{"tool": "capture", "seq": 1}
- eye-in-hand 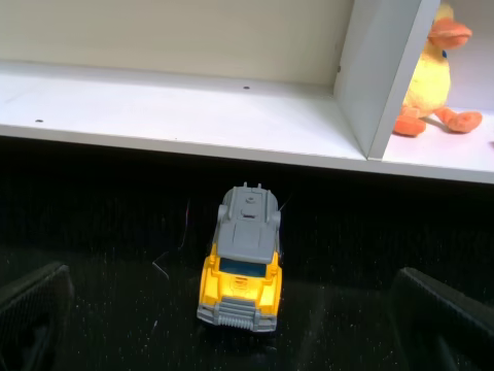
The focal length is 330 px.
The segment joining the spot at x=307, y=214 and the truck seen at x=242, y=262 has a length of 15.8 cm.
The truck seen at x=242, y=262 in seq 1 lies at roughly 23.1 cm from the camera.
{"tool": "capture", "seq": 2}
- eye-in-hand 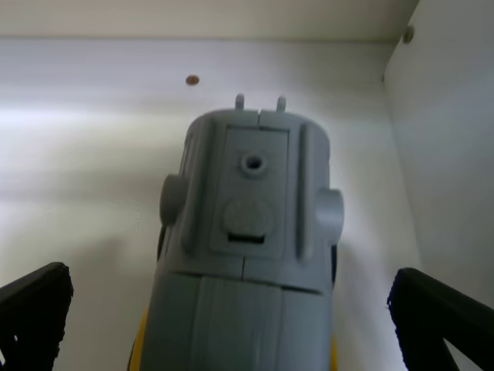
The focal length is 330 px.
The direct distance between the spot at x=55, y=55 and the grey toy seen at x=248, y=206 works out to 19.8 cm.
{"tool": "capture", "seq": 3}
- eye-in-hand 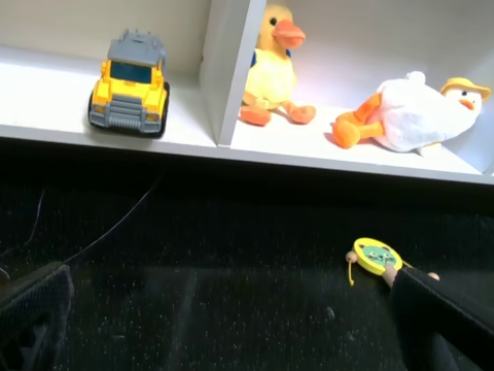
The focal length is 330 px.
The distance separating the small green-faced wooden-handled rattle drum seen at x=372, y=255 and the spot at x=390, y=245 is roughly 6.0 cm.
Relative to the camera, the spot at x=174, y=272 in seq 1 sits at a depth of 28.5 cm.
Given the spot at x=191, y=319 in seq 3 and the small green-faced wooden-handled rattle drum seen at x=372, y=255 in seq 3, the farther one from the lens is the small green-faced wooden-handled rattle drum seen at x=372, y=255 in seq 3.
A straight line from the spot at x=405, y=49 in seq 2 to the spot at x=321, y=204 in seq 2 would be 13.6 cm long.
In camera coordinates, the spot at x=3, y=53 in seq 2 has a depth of 20.4 cm.
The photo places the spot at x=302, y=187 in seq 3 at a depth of 45.5 cm.
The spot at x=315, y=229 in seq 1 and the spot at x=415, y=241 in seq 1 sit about 9.9 cm from each other.
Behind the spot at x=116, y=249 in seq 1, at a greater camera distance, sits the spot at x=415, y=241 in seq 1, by 5.5 cm.
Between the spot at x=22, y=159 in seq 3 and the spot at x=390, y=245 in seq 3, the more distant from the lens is the spot at x=390, y=245 in seq 3.
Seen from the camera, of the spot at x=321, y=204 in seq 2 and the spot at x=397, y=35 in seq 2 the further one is the spot at x=397, y=35 in seq 2.
